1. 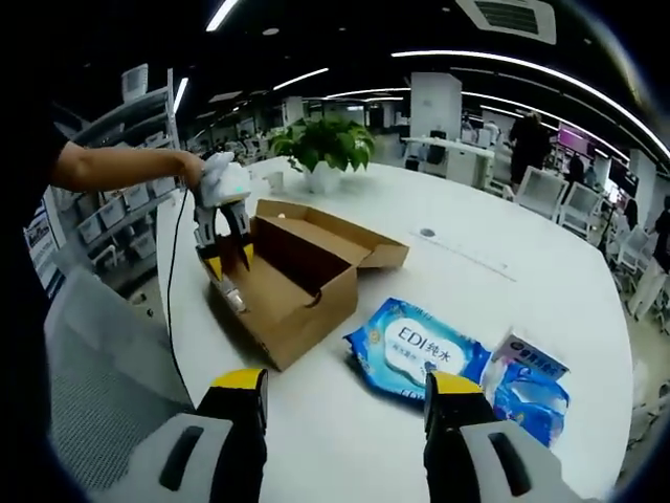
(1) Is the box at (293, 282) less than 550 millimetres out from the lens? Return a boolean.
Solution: true
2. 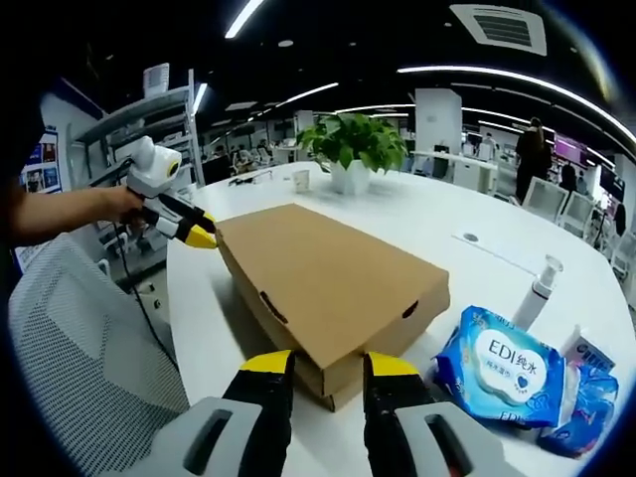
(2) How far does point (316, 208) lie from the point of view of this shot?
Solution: 620 millimetres.
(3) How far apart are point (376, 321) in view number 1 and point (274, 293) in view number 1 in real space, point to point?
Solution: Straight line: 195 millimetres.
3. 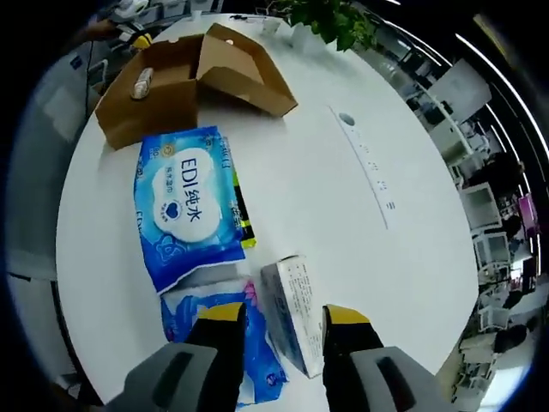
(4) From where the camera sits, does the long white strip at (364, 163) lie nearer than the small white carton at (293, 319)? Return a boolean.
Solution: false
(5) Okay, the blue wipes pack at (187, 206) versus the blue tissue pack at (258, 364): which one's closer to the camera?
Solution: The blue tissue pack sits closer.
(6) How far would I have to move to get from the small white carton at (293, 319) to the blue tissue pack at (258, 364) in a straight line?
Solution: Estimated: 51 millimetres.
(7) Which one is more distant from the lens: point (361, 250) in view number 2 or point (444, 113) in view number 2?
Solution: Point (444, 113) in view number 2 is further away.
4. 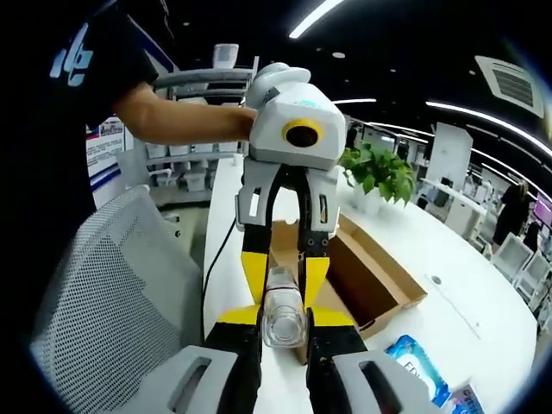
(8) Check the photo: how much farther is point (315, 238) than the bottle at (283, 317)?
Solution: 53 millimetres farther.
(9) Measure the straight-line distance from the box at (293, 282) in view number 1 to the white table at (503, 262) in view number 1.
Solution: Somewhere around 466 millimetres.
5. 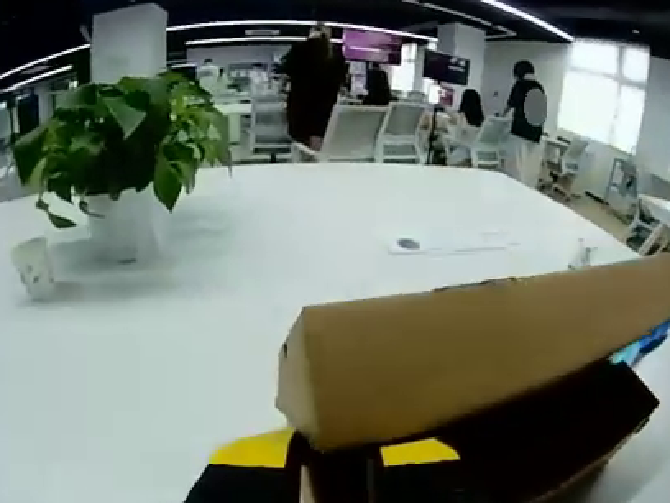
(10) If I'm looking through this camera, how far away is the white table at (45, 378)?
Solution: Roughly 270 millimetres from the viewpoint.
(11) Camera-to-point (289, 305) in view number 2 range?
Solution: Approximately 135 millimetres.
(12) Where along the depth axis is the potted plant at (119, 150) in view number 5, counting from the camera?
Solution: Depth: 378 millimetres.
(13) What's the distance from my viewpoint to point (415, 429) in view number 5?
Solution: 86 millimetres or so.
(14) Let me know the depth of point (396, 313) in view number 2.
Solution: 127 millimetres, roughly.
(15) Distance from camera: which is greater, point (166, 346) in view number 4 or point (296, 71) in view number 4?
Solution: Point (166, 346) in view number 4 sits farther back.
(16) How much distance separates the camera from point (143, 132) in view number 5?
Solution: 395 millimetres.
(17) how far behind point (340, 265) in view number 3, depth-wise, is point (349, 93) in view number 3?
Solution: Point (349, 93) in view number 3 is farther by 177 millimetres.
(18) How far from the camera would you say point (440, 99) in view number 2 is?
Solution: 3691 millimetres, roughly.
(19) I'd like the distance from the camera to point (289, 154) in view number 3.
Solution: 262 millimetres, roughly.
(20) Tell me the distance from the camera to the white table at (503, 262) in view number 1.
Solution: Maybe 425 millimetres.
